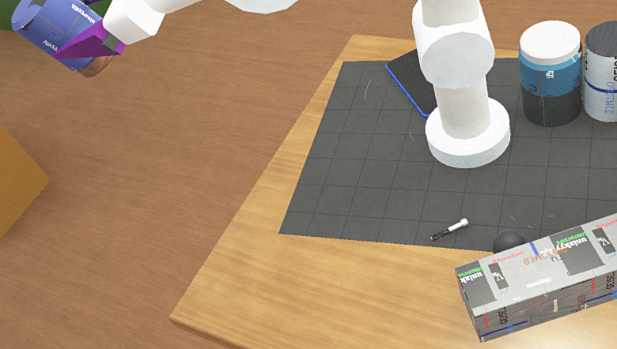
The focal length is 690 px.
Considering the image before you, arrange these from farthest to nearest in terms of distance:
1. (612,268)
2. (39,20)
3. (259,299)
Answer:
(259,299) → (39,20) → (612,268)

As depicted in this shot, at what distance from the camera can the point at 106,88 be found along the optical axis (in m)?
2.687

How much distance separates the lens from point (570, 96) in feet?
2.880

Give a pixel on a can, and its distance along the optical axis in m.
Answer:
(612, 70), 0.829 m

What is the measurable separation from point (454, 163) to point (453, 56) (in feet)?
0.595

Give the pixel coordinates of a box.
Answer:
[558, 274]

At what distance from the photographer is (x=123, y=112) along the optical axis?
8.376 ft

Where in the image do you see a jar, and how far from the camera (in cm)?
[57,25], 76.8 cm

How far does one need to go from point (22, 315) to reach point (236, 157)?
79.5cm

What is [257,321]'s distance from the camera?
860 millimetres

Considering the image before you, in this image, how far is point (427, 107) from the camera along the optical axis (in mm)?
1003

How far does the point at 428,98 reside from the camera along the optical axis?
101.5 centimetres

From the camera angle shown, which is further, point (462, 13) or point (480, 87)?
point (480, 87)

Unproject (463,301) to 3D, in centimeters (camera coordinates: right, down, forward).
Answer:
(18.0, 14.8, 79.6)

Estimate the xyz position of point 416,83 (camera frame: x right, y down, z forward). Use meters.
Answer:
(0.164, -0.139, 1.043)

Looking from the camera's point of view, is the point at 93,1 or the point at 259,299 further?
the point at 259,299

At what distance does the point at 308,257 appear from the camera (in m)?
0.901

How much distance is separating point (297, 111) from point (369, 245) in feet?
4.686

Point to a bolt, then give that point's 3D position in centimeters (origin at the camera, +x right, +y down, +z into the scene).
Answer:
(450, 229), at (17.7, 6.8, 85.3)

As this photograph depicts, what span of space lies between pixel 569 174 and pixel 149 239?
1.490 m

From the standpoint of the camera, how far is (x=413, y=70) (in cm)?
106.3
